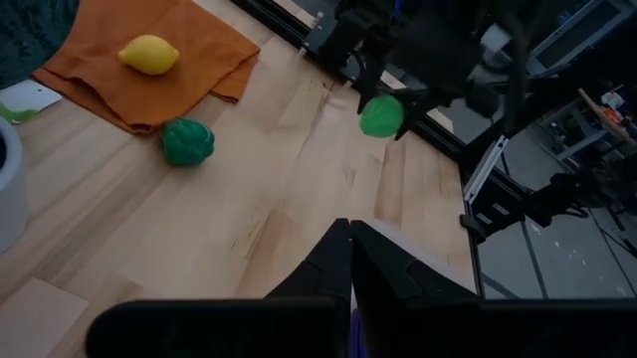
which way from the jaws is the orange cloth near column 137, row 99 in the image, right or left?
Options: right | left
left
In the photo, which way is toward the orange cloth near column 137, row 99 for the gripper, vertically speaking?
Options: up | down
up
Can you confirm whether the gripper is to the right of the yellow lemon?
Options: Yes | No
Yes
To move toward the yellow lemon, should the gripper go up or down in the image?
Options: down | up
up
